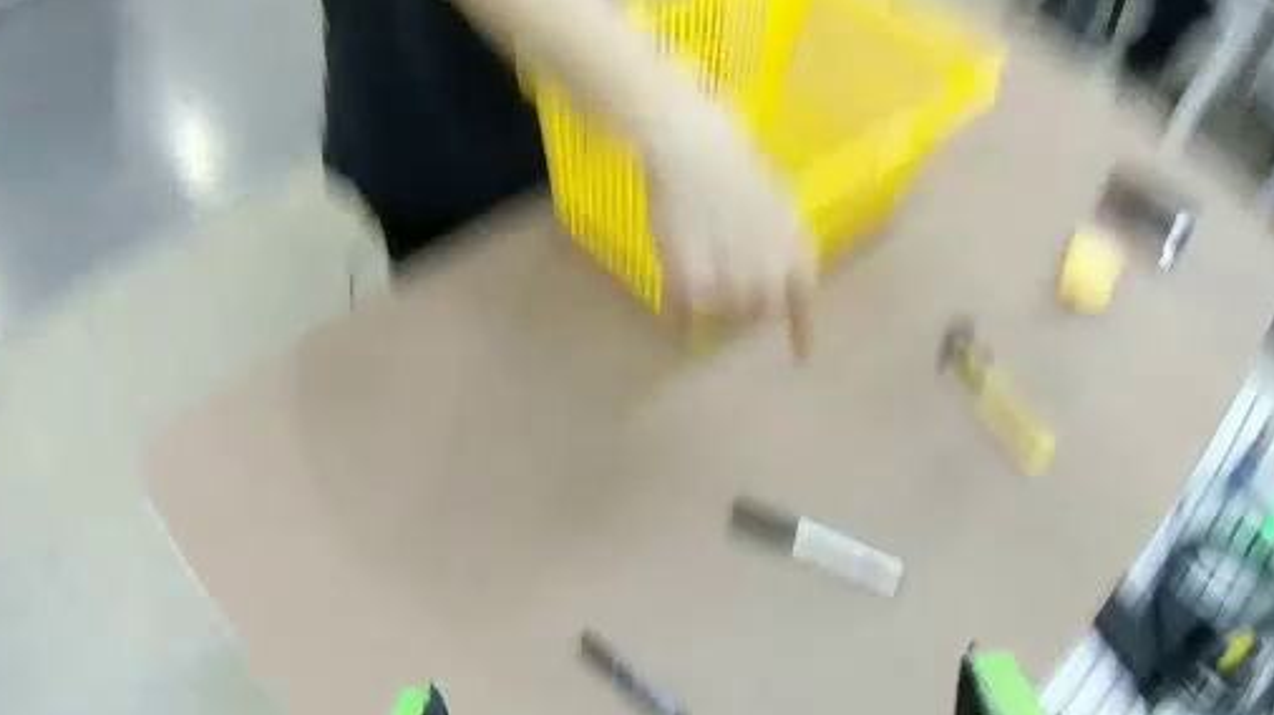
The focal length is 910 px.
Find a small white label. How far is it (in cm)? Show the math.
Location: (829, 547)
Edge pixels: (797, 535), (901, 581)
Span in the image = sqrt((901 - 797)^2 + (581 - 535)^2) = 114 px
True span: about 8.6 cm
Depth = focal length * true span / span in the image = 910 * 8.6 / 114 = 68.6 cm
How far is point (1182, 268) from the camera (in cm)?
88.4
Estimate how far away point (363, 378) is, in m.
0.69
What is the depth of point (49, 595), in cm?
138.8
